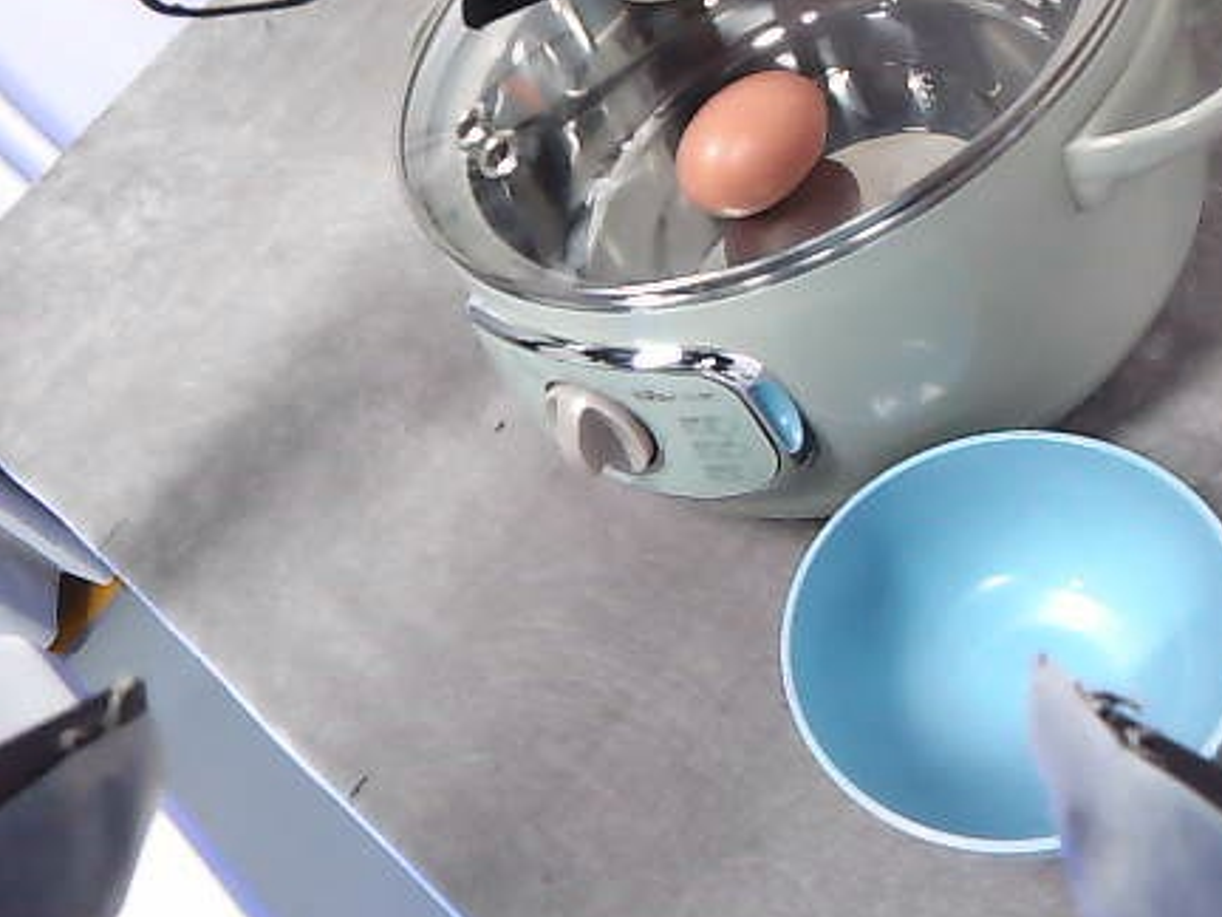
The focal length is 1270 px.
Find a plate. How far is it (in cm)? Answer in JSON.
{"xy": [830, 643], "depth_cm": 37.8}
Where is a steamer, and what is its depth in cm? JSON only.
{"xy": [923, 360], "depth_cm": 35.5}
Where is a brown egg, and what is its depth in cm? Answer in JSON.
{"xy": [753, 142], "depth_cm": 43.6}
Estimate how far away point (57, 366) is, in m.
0.71
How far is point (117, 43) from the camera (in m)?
1.44
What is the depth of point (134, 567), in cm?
59.1
